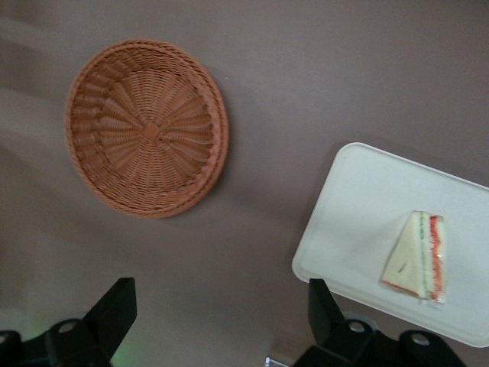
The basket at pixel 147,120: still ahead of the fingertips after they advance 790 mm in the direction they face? no
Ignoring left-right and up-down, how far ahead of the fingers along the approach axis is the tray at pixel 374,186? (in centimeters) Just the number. 34.1
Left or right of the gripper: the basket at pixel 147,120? left
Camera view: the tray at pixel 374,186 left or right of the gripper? right
